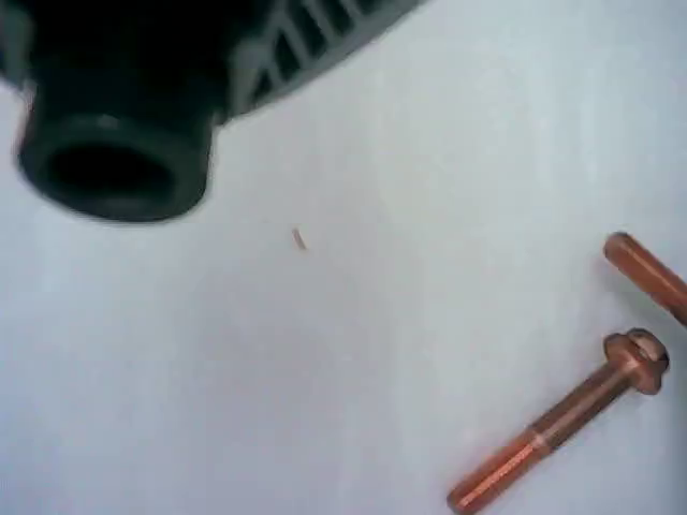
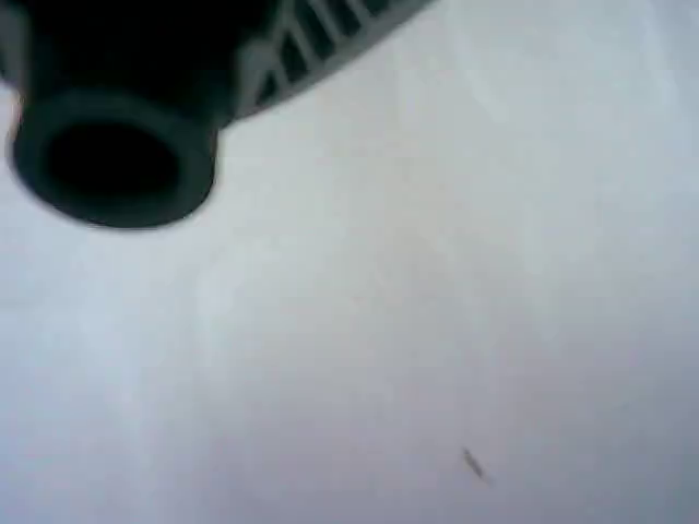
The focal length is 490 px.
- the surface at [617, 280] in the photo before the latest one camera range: 9 inches
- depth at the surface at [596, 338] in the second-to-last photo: 9 inches
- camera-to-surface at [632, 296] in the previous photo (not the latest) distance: 9 inches
